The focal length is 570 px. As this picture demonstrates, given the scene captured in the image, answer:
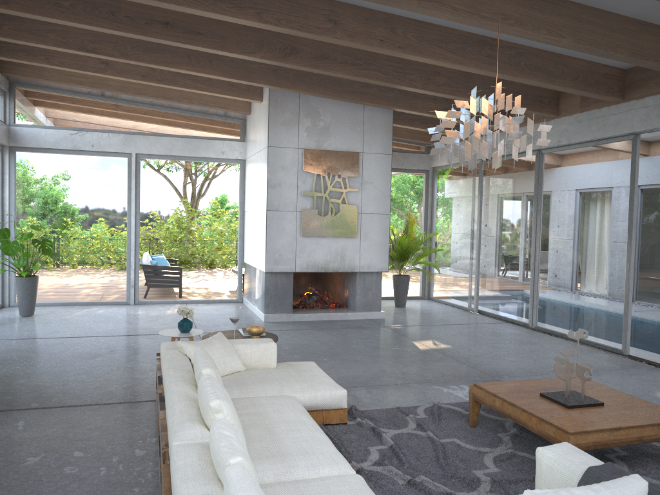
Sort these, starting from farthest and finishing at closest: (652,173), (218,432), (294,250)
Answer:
1. (652,173)
2. (294,250)
3. (218,432)

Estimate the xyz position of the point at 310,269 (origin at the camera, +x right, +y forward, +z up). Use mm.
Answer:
(-308, 8957, -348)

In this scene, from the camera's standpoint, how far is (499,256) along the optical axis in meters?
9.70

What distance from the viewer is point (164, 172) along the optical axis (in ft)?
33.7

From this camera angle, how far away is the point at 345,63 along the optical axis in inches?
279

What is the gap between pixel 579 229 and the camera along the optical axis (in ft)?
25.9

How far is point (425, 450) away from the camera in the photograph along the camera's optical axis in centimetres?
395

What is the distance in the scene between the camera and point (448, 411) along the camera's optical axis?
4.78 metres

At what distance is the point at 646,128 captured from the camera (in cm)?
668

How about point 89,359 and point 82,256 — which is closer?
point 89,359

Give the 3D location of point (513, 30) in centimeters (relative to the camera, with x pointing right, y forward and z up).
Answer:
(165, 514, 195)

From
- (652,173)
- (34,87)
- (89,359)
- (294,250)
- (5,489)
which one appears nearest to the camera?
(5,489)

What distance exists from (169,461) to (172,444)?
89mm

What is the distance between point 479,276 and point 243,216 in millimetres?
4473

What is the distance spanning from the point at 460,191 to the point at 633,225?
13.2 ft

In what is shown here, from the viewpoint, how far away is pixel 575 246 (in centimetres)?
797

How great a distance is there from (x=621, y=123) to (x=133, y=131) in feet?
25.3

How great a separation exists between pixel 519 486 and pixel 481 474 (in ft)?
0.80

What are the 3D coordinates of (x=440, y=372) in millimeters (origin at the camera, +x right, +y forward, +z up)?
(1175, 6075, -1326)

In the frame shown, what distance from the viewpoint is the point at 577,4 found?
5296 millimetres

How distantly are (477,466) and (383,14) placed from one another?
4.49 m

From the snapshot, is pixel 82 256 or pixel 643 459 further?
pixel 82 256

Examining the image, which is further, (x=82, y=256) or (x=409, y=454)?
(x=82, y=256)
